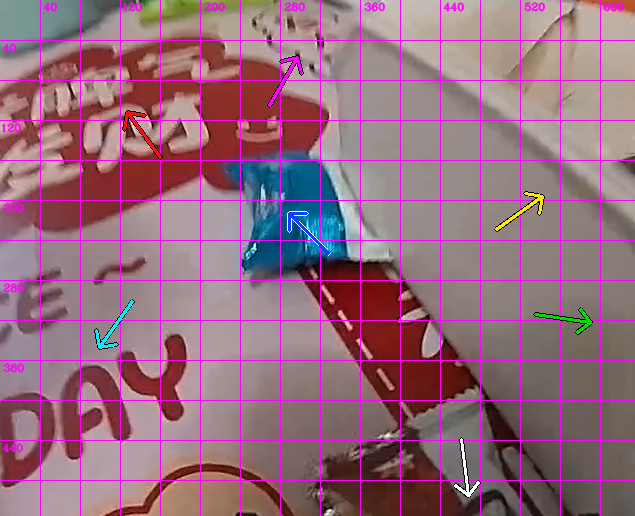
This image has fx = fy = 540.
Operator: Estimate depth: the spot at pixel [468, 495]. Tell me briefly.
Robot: Estimated at 120 mm.
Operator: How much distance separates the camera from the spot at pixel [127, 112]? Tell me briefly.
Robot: 305 mm.
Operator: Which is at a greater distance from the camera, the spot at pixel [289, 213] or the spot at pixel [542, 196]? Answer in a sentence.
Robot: The spot at pixel [289, 213] is further away.
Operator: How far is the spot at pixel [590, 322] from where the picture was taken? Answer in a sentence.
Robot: I'd estimate 95 mm.
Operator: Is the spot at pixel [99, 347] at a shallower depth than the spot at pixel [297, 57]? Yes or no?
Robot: Yes.
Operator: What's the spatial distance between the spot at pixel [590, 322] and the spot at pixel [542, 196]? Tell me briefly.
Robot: Best guess: 27 mm.
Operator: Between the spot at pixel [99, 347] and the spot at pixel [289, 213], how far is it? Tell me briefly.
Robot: About 78 mm, straight-line.
